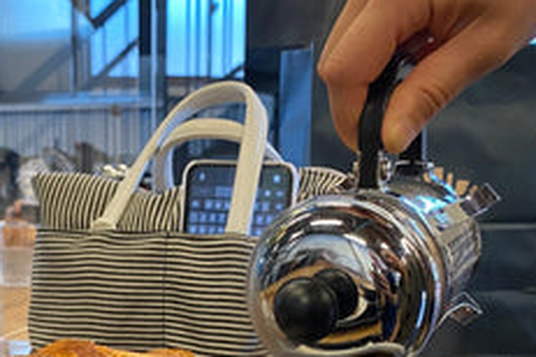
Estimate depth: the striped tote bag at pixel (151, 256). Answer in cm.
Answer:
85.4
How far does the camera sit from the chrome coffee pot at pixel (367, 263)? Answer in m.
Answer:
0.443
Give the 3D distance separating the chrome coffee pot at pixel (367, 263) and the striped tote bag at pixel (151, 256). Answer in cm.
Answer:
42.3
